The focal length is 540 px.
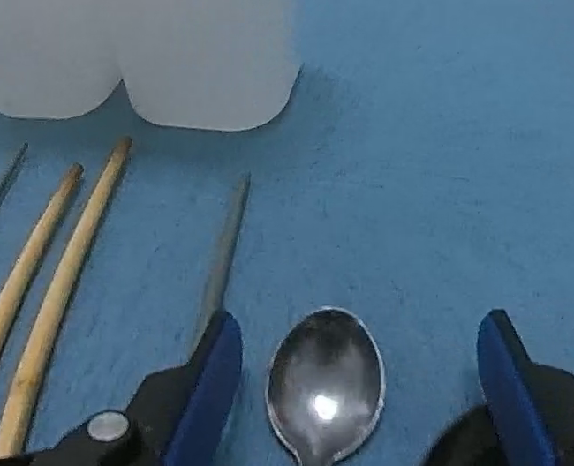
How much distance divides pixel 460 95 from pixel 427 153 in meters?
0.040

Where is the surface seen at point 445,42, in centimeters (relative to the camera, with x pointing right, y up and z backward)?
(7.3, 8.9, -23.6)

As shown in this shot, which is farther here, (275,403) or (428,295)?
(428,295)

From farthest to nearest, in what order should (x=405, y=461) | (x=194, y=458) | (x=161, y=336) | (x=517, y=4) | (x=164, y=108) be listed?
(x=517, y=4), (x=164, y=108), (x=161, y=336), (x=405, y=461), (x=194, y=458)

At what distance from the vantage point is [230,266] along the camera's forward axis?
0.526ft

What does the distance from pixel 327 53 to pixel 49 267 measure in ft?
0.490

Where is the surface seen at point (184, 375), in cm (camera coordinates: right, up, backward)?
(-2.0, -2.7, -10.0)

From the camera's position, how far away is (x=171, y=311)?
0.153 meters

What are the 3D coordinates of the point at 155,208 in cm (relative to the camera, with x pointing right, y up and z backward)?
(-4.4, 0.8, -17.9)

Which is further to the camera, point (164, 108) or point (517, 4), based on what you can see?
point (517, 4)

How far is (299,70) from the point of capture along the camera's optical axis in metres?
0.222

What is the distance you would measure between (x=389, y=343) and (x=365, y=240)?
3.6 centimetres

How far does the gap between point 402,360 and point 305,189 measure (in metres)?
0.068

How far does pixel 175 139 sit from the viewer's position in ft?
0.659

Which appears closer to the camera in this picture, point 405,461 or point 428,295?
point 405,461

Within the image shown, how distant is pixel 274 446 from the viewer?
126 mm

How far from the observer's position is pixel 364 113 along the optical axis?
20.5 cm

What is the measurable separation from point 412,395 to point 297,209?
7.1cm

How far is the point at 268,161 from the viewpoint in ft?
0.624

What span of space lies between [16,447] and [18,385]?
1.7 centimetres

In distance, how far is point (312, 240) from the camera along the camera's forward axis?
0.167m

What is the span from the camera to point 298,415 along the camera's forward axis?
12.2 cm

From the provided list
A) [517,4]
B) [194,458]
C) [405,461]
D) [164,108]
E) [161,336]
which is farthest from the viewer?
[517,4]
